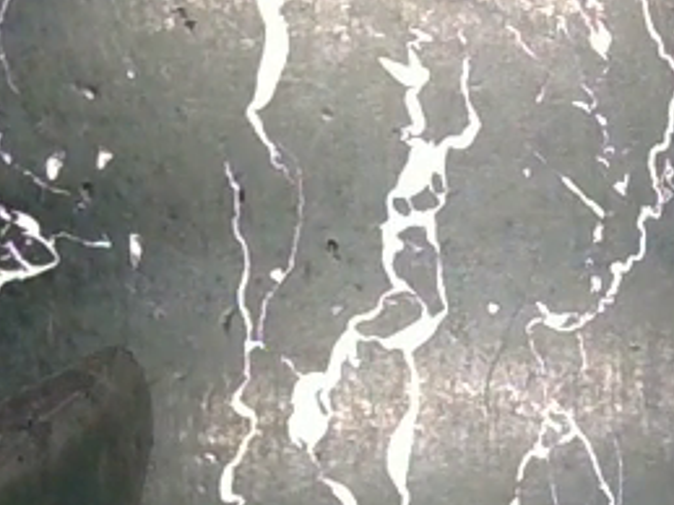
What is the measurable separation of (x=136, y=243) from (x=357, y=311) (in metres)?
0.061

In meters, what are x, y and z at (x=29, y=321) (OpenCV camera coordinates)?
(-0.076, 0.017, 0.295)

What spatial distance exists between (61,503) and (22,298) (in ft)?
0.590

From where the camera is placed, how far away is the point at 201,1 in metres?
0.293

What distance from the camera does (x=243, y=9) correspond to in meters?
0.295

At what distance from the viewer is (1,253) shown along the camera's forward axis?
0.957ft

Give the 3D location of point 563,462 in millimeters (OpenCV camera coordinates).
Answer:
(67, 61, 325)

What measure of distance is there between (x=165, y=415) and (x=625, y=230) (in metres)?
0.138

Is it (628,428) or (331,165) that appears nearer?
(331,165)

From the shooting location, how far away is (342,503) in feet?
1.033

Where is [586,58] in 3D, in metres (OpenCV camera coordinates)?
(0.071, -0.055, 0.313)

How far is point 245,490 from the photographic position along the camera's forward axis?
31.0 centimetres

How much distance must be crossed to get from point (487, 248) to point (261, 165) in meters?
0.067

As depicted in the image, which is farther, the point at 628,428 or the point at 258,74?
the point at 628,428

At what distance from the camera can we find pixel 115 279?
297mm

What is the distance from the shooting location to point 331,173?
304 millimetres

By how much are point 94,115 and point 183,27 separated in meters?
0.032

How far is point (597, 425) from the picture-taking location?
0.326m

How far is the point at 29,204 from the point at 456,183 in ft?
0.364

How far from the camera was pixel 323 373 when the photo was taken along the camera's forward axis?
1.016 ft
